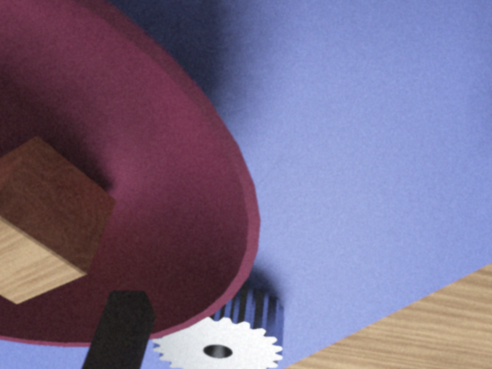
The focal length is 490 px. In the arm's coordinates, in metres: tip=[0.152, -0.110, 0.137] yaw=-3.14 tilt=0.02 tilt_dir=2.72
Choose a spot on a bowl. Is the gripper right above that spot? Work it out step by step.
Bowl: at (106, 131)
Going straight down, the gripper lands at: (322, 209)
Offset right in the picture ≈ -0.061 m
Offset up in the picture ≈ 0.035 m
Picture right, in the arm's axes = (cos(yaw), sin(yaw)) = (cos(-3.14), sin(-3.14)) = (-1.000, -0.002)
Picture up, in the arm's axes = (-sin(yaw), cos(yaw)) = (0.002, -1.000)
Move = offset right * picture right + offset up * picture up = -0.061 * (-1.000, -0.002) + 0.035 * (0.002, -1.000) = (0.061, -0.035) m
Goal = tip + move = (0.152, -0.110) + (0.061, -0.035) = (0.213, -0.145) m
Length of the move = sqrt(0.061^2 + (-0.035)^2) = 0.070 m
Lined up (within 0.02 m)? 0.070 >= 0.02, so no
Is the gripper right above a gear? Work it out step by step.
Gear: at (235, 329)
Going straight down, the gripper lands at: (322, 209)
Offset right in the picture ≈ -0.033 m
Offset up in the picture ≈ -0.046 m
Picture right, in the arm's axes = (cos(yaw), sin(yaw)) = (cos(-3.14), sin(-3.14)) = (-1.000, -0.002)
Picture up, in the arm's axes = (-sin(yaw), cos(yaw)) = (0.002, -1.000)
Move = offset right * picture right + offset up * picture up = -0.033 * (-1.000, -0.002) + (-0.046) * (0.002, -1.000) = (0.033, 0.046) m
Goal = tip + move = (0.152, -0.110) + (0.033, 0.046) = (0.185, -0.064) m
Length of the move = sqrt(0.033^2 + 0.046^2) = 0.057 m
Lined up (within 0.02 m)? 0.057 >= 0.02, so no
